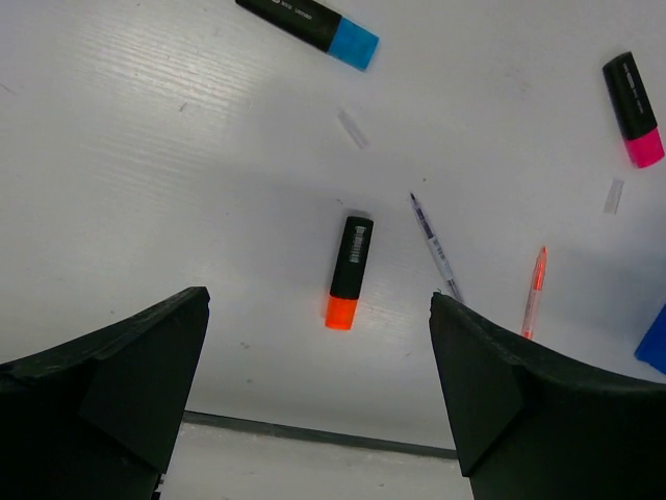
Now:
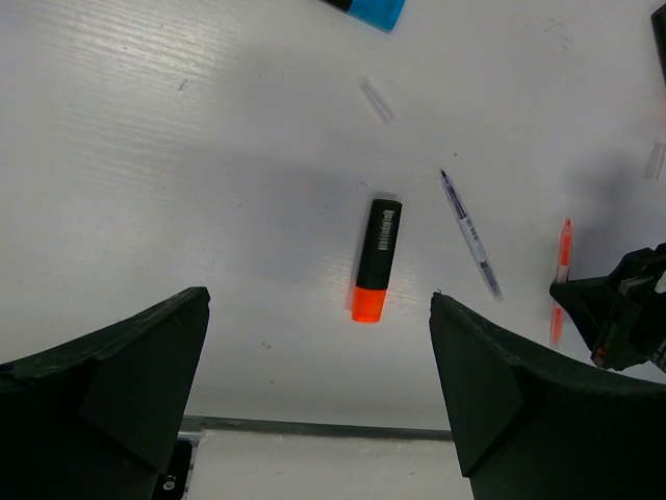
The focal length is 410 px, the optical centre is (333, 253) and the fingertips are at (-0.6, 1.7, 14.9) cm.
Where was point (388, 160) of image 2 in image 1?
[362, 182]
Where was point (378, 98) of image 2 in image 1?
[353, 127]
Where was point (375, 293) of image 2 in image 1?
[347, 302]
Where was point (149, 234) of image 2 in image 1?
[145, 236]
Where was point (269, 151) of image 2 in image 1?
[255, 168]
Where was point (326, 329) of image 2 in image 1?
[301, 334]
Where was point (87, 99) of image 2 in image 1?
[101, 115]
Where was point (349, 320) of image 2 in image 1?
[322, 326]
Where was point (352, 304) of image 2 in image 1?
[325, 312]
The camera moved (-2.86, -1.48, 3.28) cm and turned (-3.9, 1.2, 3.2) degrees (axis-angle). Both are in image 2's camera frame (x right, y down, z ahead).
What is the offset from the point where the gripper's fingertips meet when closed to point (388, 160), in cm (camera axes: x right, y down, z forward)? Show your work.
Same point in image 1: (362, 182)
Lens distortion: small
Corrected for the turn = (362, 182) rotated by (3.9, -1.2, -3.2) degrees = (349, 152)
Parallax in x = 349 - 388 = -39 px
Pixels from centre = 349 - 333 = 16 px
Depth = (focal length * move right - pixels from centre * move ahead) / parallax = (410 * (-2.86) - 16 * 3.28) / (-39) = (-1172.6 - 52.48) / (-39) = -1225.08 / (-39) = 31.4 cm
Right of the camera = (x - centre x) * depth / focal length = (388 - 333) * 31.4 / 410 = 4.2 cm
Down from the camera = (y - centre y) * depth / focal length = (160 - 253) * 31.4 / 410 = -7.1 cm
From the fingertips = (right, down, depth) - fingertips = (4.2, -7.1, 31.4) - (-0.6, 1.7, 14.9) = (4.8, -8.8, 16.5) cm
Between the fingers? no
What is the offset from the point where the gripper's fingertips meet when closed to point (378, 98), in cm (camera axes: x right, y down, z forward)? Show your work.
Same point in image 1: (353, 127)
Lens distortion: small
Corrected for the turn = (353, 127) rotated by (3.9, -1.2, -3.2) degrees = (337, 95)
Parallax in x = 337 - 378 = -41 px
Pixels from centre = 337 - 333 = 4 px
Depth = (focal length * move right - pixels from centre * move ahead) / parallax = (410 * (-2.86) - 4 * 3.28) / (-41) = (-1172.6 - 13.12) / (-41) = -1185.72 / (-41) = 28.9 cm
Right of the camera = (x - centre x) * depth / focal length = (378 - 333) * 28.9 / 410 = 3.2 cm
Down from the camera = (y - centre y) * depth / focal length = (98 - 253) * 28.9 / 410 = -10.9 cm
From the fingertips = (right, down, depth) - fingertips = (3.2, -10.9, 28.9) - (-0.6, 1.7, 14.9) = (3.8, -12.6, 14.0) cm
Between the fingers? no
